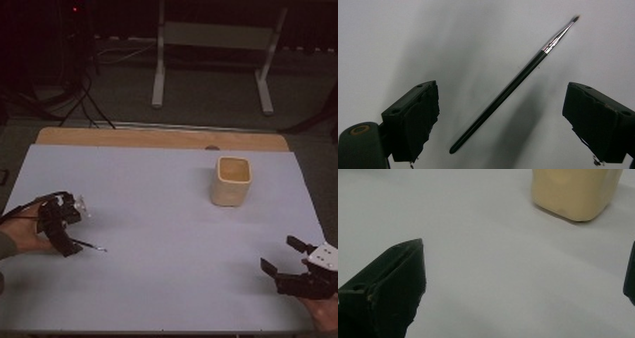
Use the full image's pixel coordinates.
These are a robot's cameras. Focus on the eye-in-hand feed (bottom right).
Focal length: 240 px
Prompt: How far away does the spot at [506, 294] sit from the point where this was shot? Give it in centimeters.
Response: 20.3 centimeters from the camera.

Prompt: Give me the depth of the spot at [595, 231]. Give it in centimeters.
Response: I'd estimate 25.4 centimeters.

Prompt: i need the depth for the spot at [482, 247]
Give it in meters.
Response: It's roughly 0.248 meters from the lens.

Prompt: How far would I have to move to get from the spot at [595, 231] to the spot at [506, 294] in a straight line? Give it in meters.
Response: Just about 0.127 meters.

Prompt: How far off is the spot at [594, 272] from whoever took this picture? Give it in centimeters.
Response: 21.3 centimeters or so.

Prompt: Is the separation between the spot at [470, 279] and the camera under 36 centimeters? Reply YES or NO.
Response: YES

